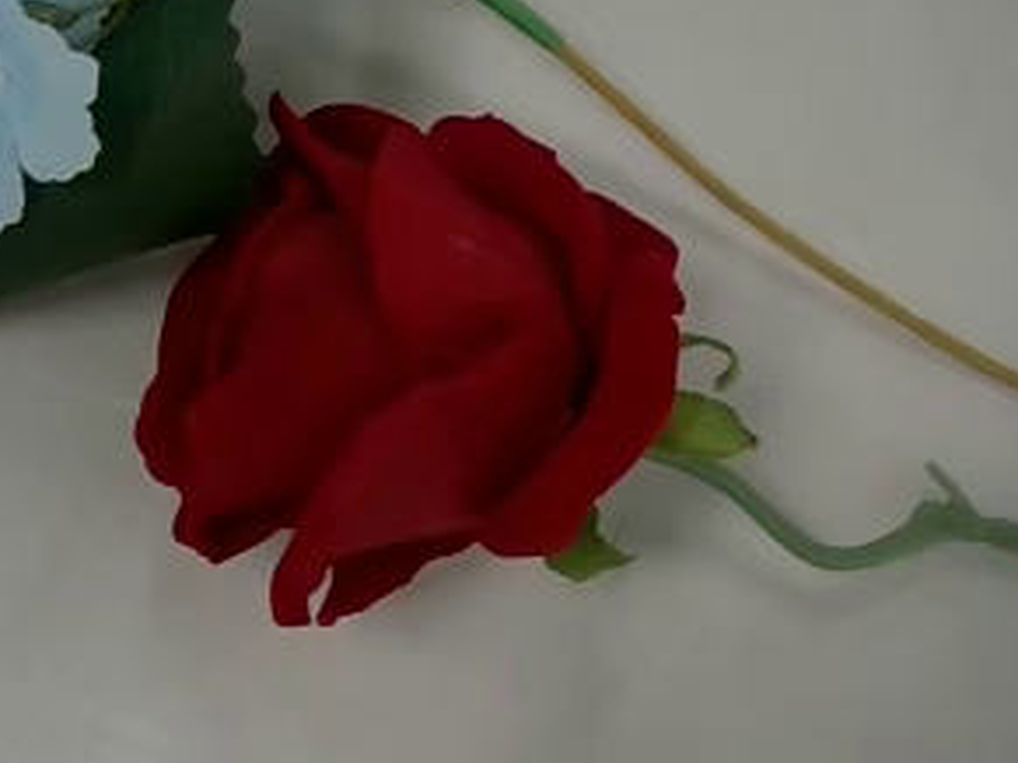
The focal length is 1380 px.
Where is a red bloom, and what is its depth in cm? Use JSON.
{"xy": [390, 355], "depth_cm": 18.9}
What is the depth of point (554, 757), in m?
0.239
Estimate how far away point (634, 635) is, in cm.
24.6
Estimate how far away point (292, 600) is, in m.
0.201
